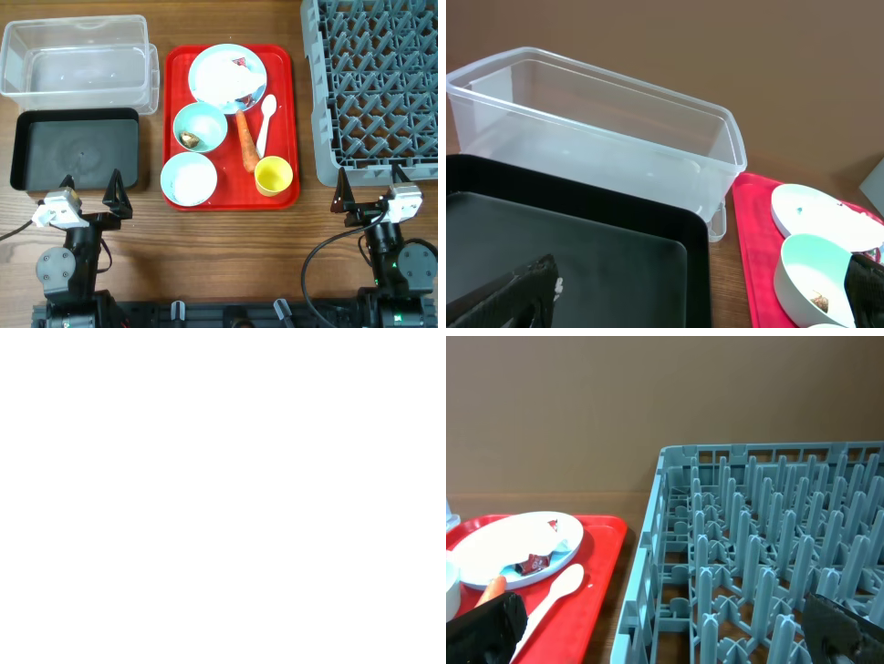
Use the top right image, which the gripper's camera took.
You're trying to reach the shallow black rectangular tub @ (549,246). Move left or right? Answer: left
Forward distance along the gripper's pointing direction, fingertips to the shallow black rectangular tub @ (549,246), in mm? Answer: 147 millimeters
